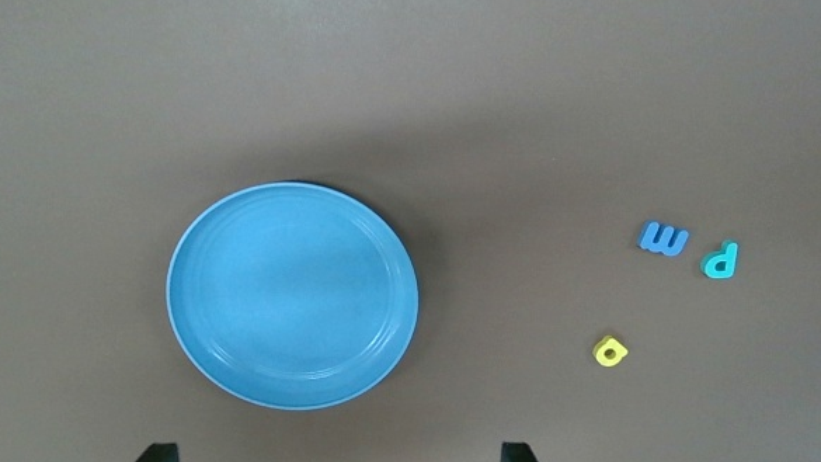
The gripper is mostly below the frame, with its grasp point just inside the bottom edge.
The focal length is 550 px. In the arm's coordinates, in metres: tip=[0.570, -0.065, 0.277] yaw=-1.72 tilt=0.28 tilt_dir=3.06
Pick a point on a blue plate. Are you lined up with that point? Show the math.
Blue plate: at (292, 291)
Going straight down, the gripper lands at: (353, 205)
Error right in the image ≈ -0.054 m
Error up in the image ≈ -0.074 m
Image right, in the arm's axes = (cos(yaw), sin(yaw)) = (cos(-1.72), sin(-1.72)) = (-0.149, -0.989)
Image up, in the arm's axes = (-sin(yaw), cos(yaw)) = (0.989, -0.149)
Move = error right · image right + error up · image up = -0.054 · (-0.149, -0.989) + (-0.074) · (0.989, -0.149) = (-0.065, 0.064) m
Goal = tip + move = (0.570, -0.065) + (-0.065, 0.064) = (0.505, -0.001) m
Distance to move = √((-0.065)² + 0.064²) = 0.091 m
Lined up (within 0.02 m)? 0.091 ≥ 0.02, so no
